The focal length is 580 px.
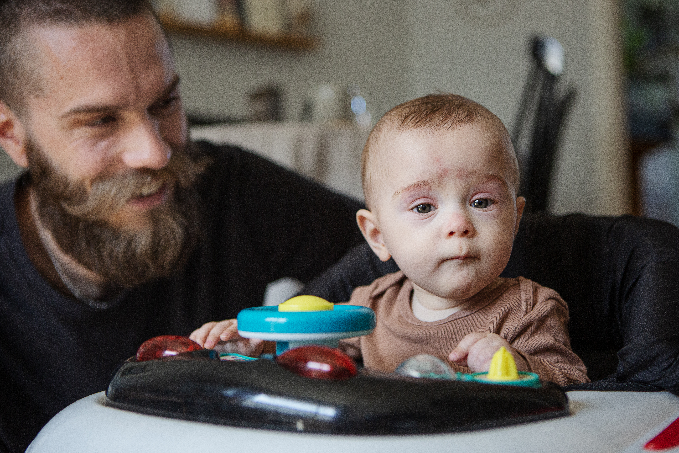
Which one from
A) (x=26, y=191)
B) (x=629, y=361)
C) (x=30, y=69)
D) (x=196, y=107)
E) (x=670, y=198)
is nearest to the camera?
(x=629, y=361)

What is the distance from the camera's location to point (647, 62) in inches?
169

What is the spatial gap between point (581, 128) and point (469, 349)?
321 centimetres

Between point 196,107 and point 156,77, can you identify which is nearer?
point 156,77

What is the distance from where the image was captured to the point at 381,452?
406 mm

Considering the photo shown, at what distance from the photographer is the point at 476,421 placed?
0.44 m

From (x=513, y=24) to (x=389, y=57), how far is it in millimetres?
861

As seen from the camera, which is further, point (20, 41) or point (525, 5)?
point (525, 5)

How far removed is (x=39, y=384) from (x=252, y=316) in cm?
77

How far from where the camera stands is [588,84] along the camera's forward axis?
339 cm

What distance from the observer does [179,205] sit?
1.20 m

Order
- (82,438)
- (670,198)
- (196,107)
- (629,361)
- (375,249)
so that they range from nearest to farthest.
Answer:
1. (82,438)
2. (629,361)
3. (375,249)
4. (196,107)
5. (670,198)

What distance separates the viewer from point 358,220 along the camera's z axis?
2.57 feet

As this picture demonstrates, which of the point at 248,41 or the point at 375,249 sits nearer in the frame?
the point at 375,249

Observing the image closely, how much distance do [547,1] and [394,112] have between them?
10.5 feet

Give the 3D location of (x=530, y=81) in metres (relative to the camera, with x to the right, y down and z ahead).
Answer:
(0.62, -0.47, 1.87)

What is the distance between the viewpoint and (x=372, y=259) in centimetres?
94

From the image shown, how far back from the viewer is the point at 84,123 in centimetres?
104

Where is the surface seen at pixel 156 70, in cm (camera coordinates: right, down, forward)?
(-34, -29, 107)

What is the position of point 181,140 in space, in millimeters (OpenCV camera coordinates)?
(-321, -175, 1183)

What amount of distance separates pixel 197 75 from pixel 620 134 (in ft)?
7.99

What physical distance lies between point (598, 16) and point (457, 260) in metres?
3.23

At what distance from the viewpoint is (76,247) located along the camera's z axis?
45.9 inches
